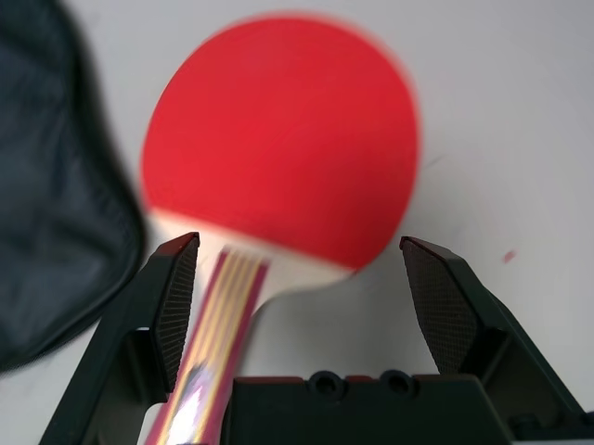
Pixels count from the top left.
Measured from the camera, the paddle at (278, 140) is 0.225 m away.
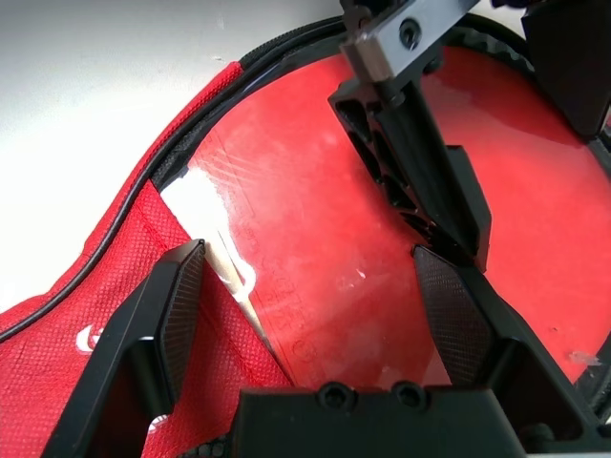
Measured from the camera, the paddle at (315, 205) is 0.146 m away.
